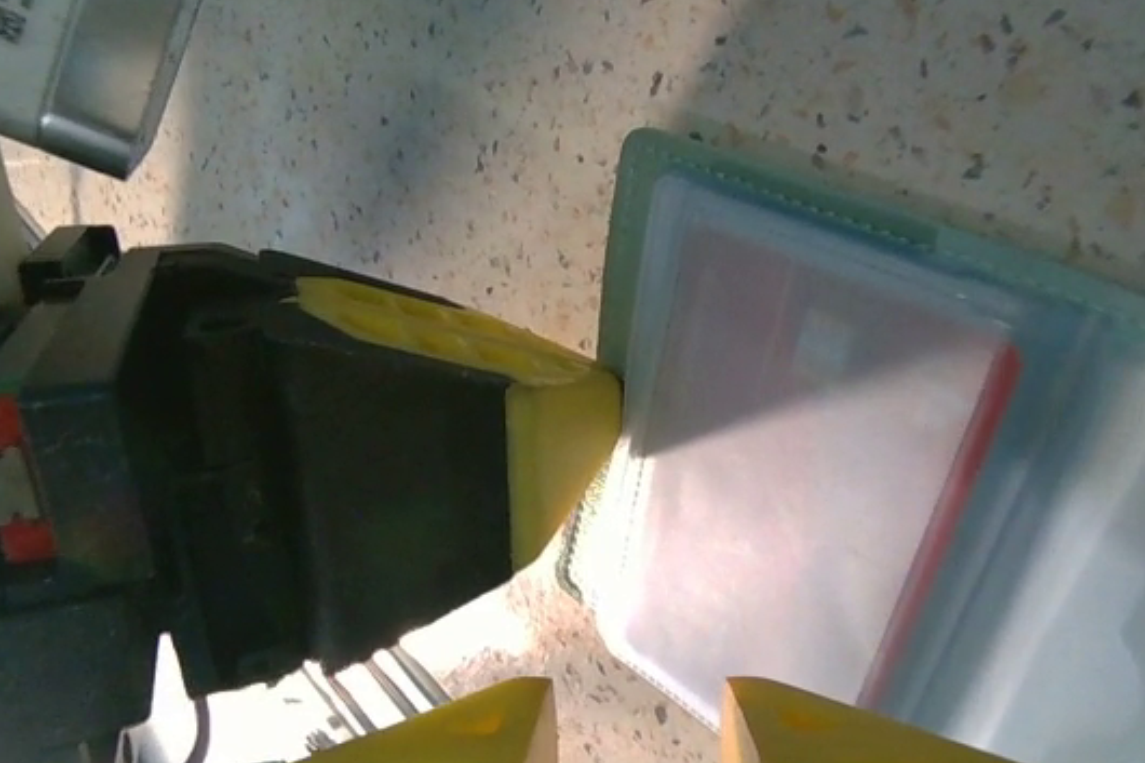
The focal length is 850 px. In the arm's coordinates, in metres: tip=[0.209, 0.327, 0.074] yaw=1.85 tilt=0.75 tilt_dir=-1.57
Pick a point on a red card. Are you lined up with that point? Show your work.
Red card: pixel (947, 506)
Where the gripper would land if lowered straight down: (858, 563)
Offset right in the image ≈ 0.013 m
Offset up in the image ≈ 0.013 m
Image right, in the arm's axes = (cos(yaw), sin(yaw)) = (cos(1.85), sin(1.85)) = (-0.276, 0.961)
Image up, in the arm's axes = (-sin(yaw), cos(yaw)) = (-0.961, -0.276)
Move = offset right · image right + offset up · image up = 0.013 · (-0.276, 0.961) + 0.013 · (-0.961, -0.276) = (-0.016, 0.009) m
Goal = tip + move = (0.209, 0.327) + (-0.016, 0.009) = (0.193, 0.336) m
Distance to move = √((-0.016)² + 0.009²) = 0.018 m
Lined up (within 0.02 m)? 0.018 < 0.02, so yes
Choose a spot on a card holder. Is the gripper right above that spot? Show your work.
Card holder: pixel (785, 186)
Where the gripper would land if lowered straight down: (858, 563)
Offset right in the image ≈ -0.023 m
Offset up in the image ≈ 0.055 m
Image right, in the arm's axes = (cos(yaw), sin(yaw)) = (cos(1.85), sin(1.85)) = (-0.276, 0.961)
Image up, in the arm's axes = (-sin(yaw), cos(yaw)) = (-0.961, -0.276)
Move = offset right · image right + offset up · image up = -0.023 · (-0.276, 0.961) + 0.055 · (-0.961, -0.276) = (-0.047, -0.037) m
Goal = tip + move = (0.209, 0.327) + (-0.047, -0.037) = (0.162, 0.290) m
Distance to move = √((-0.047)² + (-0.037)²) = 0.060 m
Lined up (within 0.02 m)? 0.060 ≥ 0.02, so no
